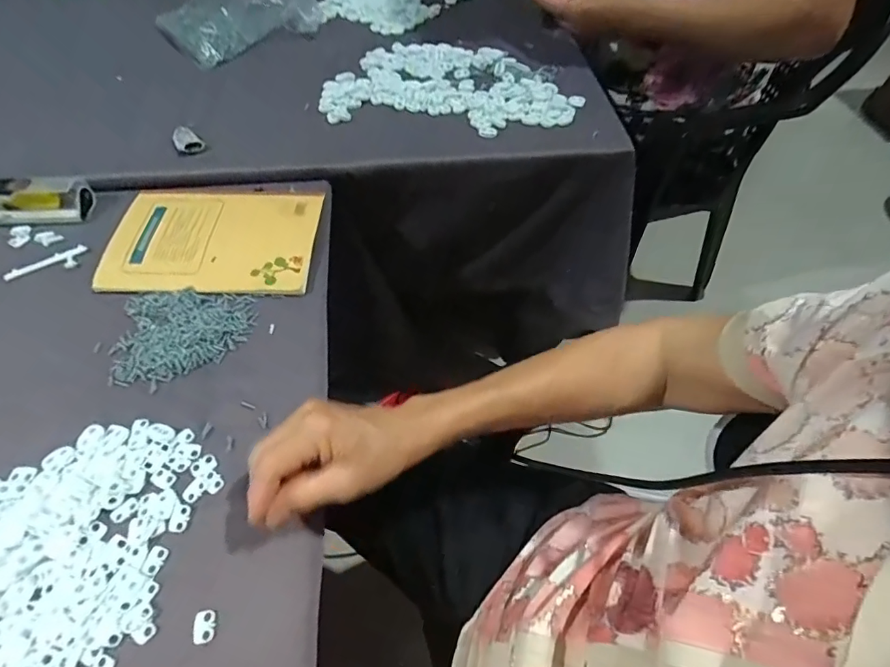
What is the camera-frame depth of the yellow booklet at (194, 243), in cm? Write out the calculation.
Opposite edges: (108, 242), (313, 245)
True size across the line of sight ~ 21.7 cm
Size in pixels = sqrt((313 - 108)**2 + (245 - 242)**2) = 205 px
Focal length ~ 480 px
Depth = focal length * true size / size in pixels = 480 * 21.7 / 205 = 50.8 cm
